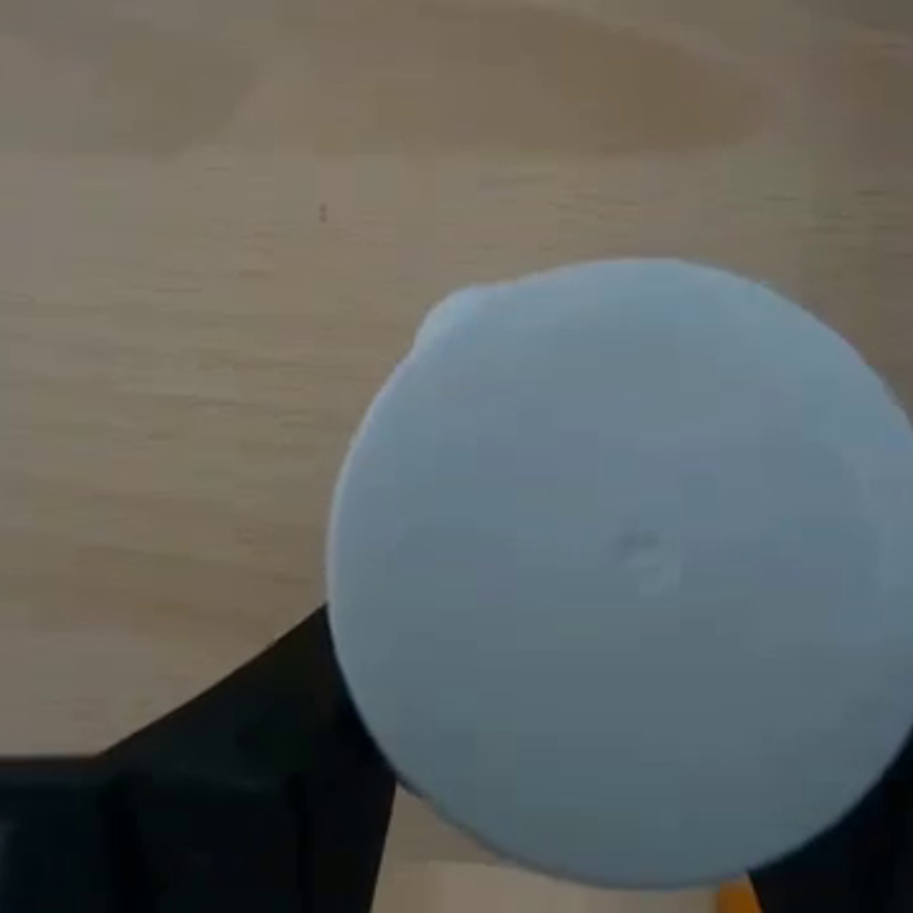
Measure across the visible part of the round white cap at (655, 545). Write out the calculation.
Physical span ≈ 4.7 cm
Edge pixels: (468, 828), (809, 315)
Span in the image = √((809 - 468)² + (828 - 315)²) = 616 px
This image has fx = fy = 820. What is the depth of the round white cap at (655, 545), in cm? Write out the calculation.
Distance from the camera = focal length · physical span / span in the image = 820 · 4.7 / 616 = 6.3 cm
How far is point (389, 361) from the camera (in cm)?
13.8
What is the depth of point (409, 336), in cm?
13.8
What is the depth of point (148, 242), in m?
0.140
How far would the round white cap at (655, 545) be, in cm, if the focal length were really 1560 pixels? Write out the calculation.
Distance from the camera = focal length · physical span / span in the image = 1560 · 4.7 / 616 = 11.9 cm
